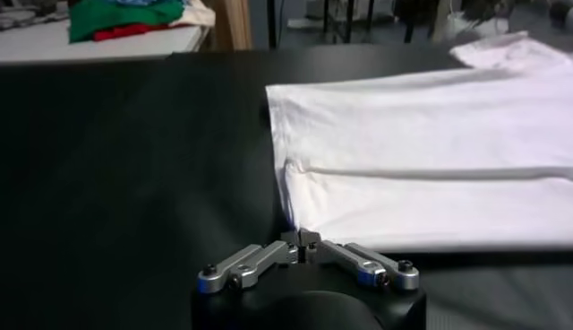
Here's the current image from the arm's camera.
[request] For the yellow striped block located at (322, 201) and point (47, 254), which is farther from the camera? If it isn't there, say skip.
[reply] skip
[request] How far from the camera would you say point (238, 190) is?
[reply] 307 millimeters
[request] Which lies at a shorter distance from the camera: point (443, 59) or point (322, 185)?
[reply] point (322, 185)
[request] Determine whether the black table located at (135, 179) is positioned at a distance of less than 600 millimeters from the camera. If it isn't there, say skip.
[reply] yep
